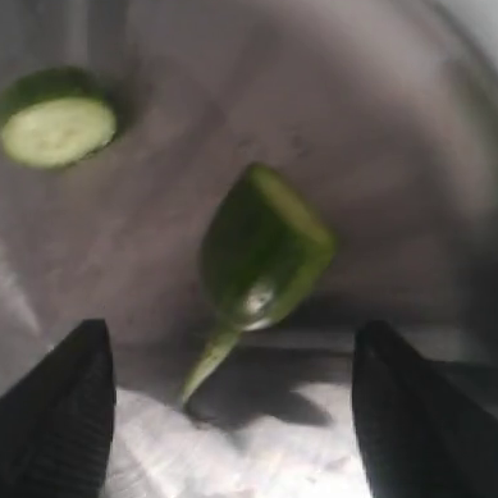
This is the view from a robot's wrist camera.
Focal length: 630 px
the short cut slice located at <58, 126> lateral offset relative to the gripper: Left 3.9 cm
Cam view up-or-down from the gripper axis for the short cut slice located at <58, 126>: Up
end effector approach distance the short cut slice located at <58, 126>: 3.8 cm
